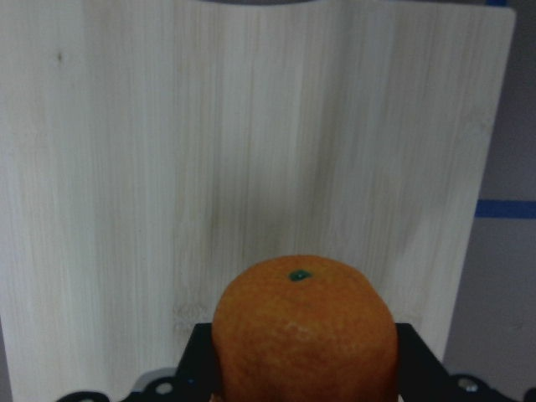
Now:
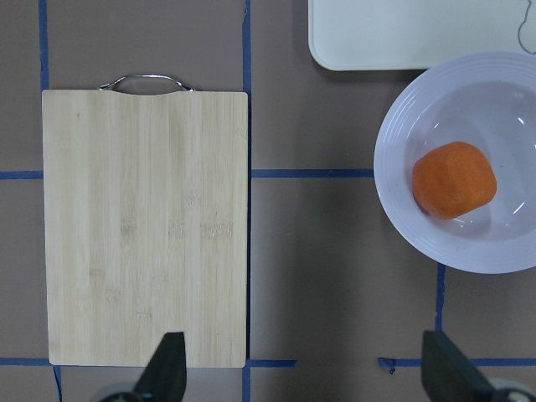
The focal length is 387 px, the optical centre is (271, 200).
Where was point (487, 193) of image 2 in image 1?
out of view
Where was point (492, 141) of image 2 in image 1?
out of view
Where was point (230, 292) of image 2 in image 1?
out of view
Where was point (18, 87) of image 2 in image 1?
out of view
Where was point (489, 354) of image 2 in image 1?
out of view
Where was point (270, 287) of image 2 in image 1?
out of view
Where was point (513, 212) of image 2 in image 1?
out of view
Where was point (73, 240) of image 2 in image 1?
out of view
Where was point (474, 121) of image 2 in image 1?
out of view
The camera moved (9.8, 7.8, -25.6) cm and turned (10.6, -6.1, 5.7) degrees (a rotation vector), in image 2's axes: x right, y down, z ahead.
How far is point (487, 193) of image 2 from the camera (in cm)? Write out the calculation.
In image 1: out of view, so can't triangulate
Depth: about 40.0 cm
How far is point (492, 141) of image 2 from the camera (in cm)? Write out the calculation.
In image 1: out of view, so can't triangulate
Depth: about 45.5 cm
